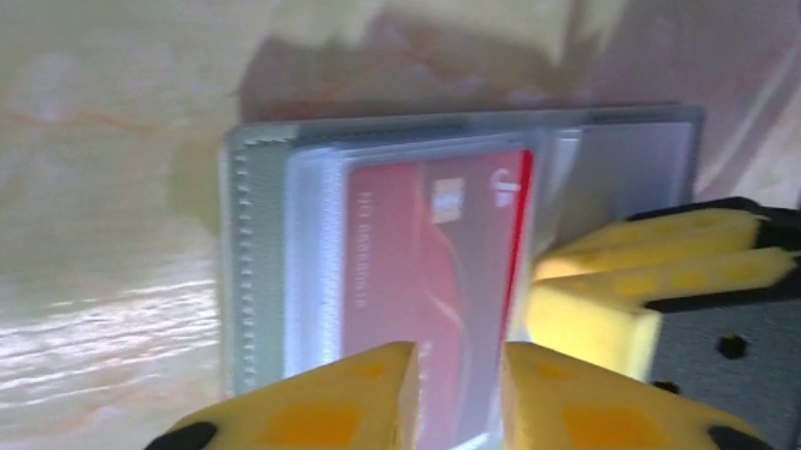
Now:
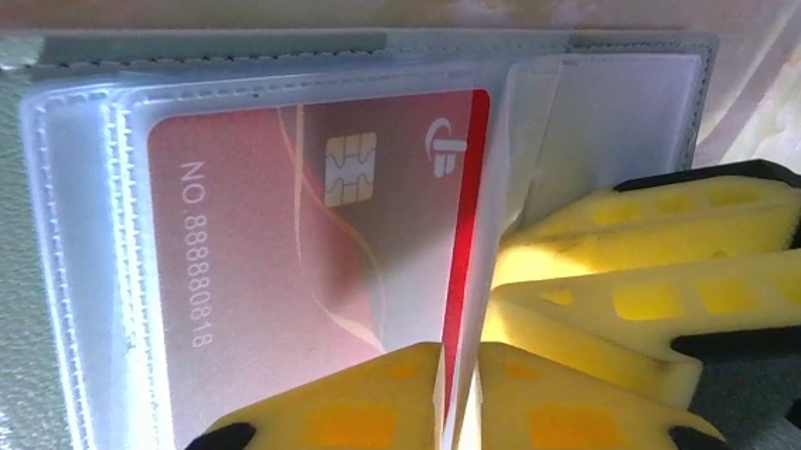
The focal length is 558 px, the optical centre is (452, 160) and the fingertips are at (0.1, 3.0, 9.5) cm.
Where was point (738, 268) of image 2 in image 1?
[698, 263]
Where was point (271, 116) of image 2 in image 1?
[406, 167]
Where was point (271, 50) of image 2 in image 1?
[403, 127]
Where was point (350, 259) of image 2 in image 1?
[445, 259]
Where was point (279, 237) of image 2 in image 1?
[407, 241]
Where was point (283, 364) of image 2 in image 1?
[403, 324]
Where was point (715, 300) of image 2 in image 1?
[678, 280]
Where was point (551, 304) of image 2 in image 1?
[572, 289]
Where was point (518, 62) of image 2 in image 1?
[552, 131]
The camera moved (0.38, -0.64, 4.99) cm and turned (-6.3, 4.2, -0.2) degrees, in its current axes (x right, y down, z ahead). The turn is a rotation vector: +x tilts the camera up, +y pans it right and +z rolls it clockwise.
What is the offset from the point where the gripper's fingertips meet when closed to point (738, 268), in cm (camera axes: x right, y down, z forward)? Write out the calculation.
Same point in image 1: (698, 263)
Lens distortion: small
Corrected for the turn = (698, 263) rotated by (6.3, -4.2, 0.2) degrees = (647, 199)
Parallax in x = 647 - 738 = -91 px
Pixels from centre = 647 - 452 = 195 px
Depth = (focal length · move right - pixels from centre · move ahead) / parallax = (558 · 0.38 - 195 · 4.99) / (-91) = (212.04 - 973.05) / (-91) = -761.01 / (-91) = 8.4 cm
Right of the camera = (x - centre x) · depth / focal length = (738 - 452) · 8.4 / 558 = 4.3 cm
Down from the camera = (y - centre y) · depth / focal length = (268 - 160) · 8.4 / 558 = 1.6 cm
From the fingertips = (right, down, depth) - fingertips = (4.3, 1.6, 8.4) - (0.1, 3.0, 9.5) = (4.2, -1.4, -1.1) cm
Would closing now pinch that exact spot? maybe
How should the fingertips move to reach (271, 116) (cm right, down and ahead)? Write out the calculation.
Same point in image 1: (406, 167)
Lens distortion: small
Corrected for the turn = (406, 167) rotated by (6.3, -4.2, 0.2) degrees = (364, 105)
Parallax in x = 364 - 271 = 93 px
Pixels from centre = 364 - 452 = -88 px
Depth = (focal length · move right - pixels from centre · move ahead) / parallax = (558 · 0.38 - (-88) · 4.99) / 93 = (212.04 - (-439.12)) / 93 = 651.16 / 93 = 7.0 cm
Right of the camera = (x - centre x) · depth / focal length = (271 - 452) · 7.0 / 558 = -2.3 cm
Down from the camera = (y - centre y) · depth / focal length = (116 - 160) · 7.0 / 558 = -0.6 cm
From the fingertips = (right, down, depth) - fingertips = (-2.3, -0.6, 7.0) - (0.1, 3.0, 9.5) = (-2.4, -3.6, -2.5) cm
Would closing now pinch that exact spot? no
